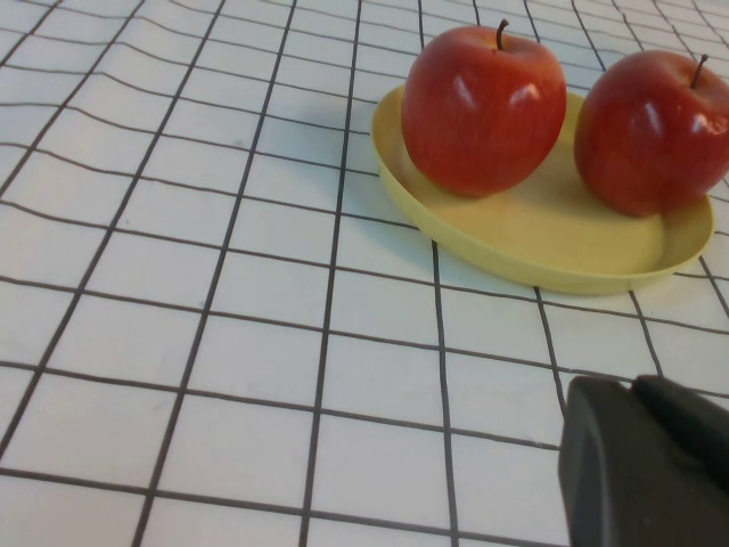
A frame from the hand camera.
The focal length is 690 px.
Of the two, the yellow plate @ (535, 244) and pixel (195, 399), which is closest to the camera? Pixel (195, 399).
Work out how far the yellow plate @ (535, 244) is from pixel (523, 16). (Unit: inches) 12.7 inches.
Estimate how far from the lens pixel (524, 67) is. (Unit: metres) 0.311 metres.
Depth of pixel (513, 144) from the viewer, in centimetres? 31.7 centimetres.
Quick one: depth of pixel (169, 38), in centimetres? 44.0 centimetres.
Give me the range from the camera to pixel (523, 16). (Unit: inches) 23.1 inches.
